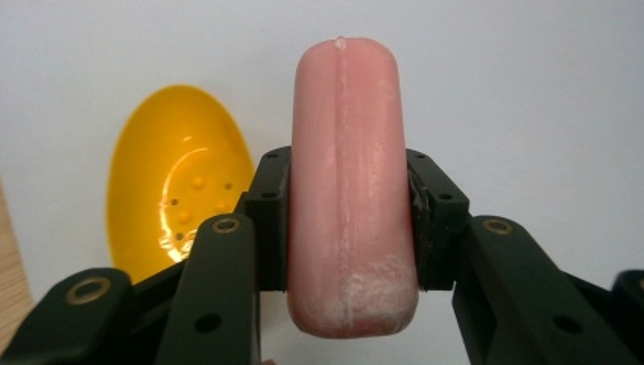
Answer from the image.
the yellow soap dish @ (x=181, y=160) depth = 19.1 centimetres
